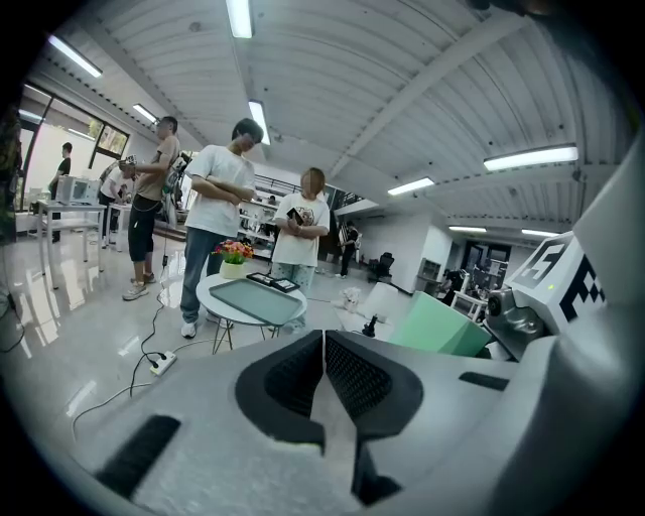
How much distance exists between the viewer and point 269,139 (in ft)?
7.495

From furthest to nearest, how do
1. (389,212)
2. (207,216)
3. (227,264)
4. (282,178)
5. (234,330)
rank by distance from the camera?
(389,212)
(282,178)
(234,330)
(207,216)
(227,264)

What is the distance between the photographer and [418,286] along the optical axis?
13.635ft

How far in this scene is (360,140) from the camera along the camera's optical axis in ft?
7.085

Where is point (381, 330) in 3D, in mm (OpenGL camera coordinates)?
(452, -567, -1066)

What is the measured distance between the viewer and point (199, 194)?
0.774 metres

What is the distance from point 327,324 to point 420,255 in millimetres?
3871

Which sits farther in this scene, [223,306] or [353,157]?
[353,157]

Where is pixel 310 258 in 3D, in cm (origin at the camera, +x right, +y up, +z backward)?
(-10.0, -1.5, -127.7)

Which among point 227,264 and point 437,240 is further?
point 437,240

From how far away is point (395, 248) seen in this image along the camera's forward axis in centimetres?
493.9

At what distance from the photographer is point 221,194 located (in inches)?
31.74

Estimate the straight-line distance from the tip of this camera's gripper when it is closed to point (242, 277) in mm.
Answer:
752

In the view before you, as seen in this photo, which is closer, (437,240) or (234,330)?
(234,330)

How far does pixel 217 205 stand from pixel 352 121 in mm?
2302

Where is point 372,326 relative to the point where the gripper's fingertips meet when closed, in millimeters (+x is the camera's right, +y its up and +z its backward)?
(323, -410, -829)

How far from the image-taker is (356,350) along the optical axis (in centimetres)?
7.4

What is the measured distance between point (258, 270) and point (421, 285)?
445.7 centimetres

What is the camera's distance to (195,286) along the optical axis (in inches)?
35.48

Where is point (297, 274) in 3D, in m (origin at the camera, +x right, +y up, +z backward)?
(-0.219, -0.158, -1.320)

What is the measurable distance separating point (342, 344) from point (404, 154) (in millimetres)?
3174

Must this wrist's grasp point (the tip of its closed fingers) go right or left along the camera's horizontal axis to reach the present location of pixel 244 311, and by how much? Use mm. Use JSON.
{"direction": "left", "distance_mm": 262}

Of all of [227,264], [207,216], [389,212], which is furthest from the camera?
[389,212]

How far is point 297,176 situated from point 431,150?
3487mm

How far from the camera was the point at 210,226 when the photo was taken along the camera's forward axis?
809 mm

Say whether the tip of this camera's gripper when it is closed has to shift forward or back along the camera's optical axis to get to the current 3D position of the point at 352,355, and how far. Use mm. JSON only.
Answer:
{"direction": "back", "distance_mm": 37}

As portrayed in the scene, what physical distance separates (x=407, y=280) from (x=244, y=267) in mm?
4846
